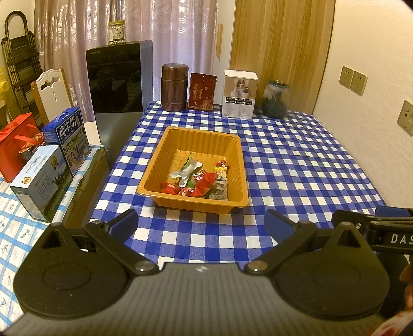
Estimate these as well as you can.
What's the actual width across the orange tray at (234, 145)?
21.7 cm.
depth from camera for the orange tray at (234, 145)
54.3 cm.
